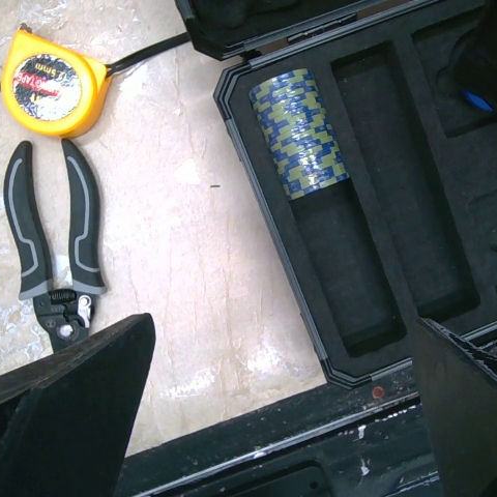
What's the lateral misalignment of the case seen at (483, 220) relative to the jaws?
right: 0.125 meters
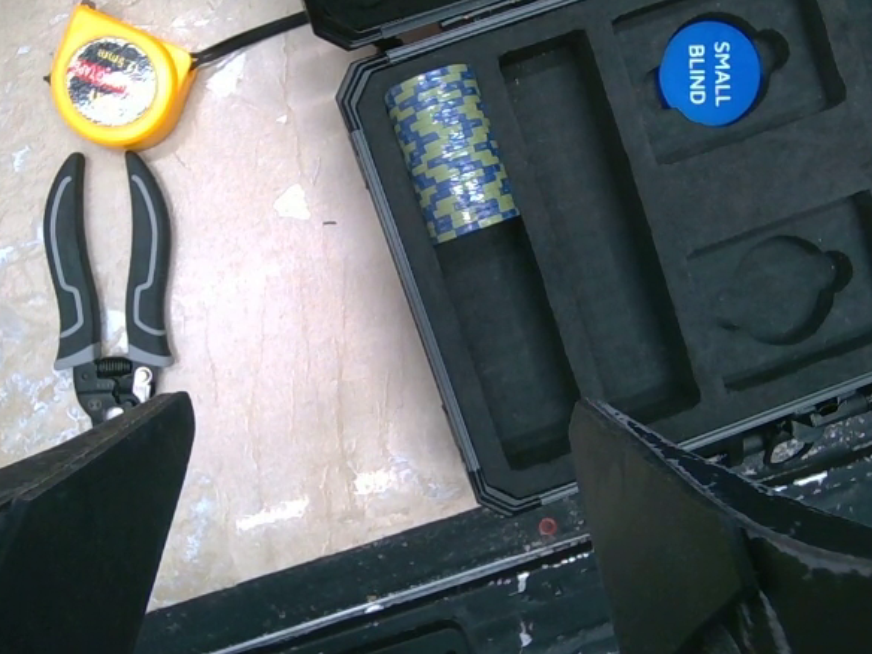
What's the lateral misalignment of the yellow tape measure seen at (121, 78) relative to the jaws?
left: 0.127 meters
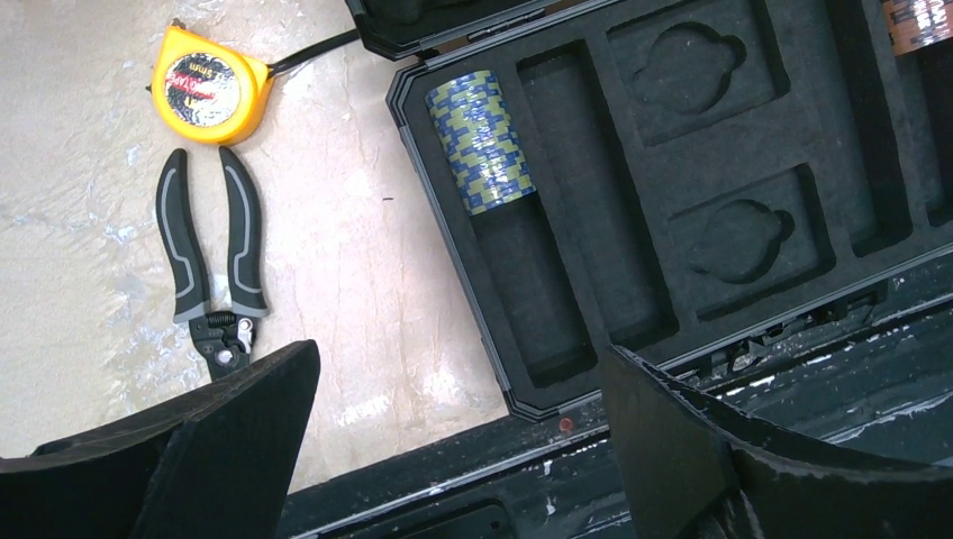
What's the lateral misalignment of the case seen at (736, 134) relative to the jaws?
right: 0.150 meters
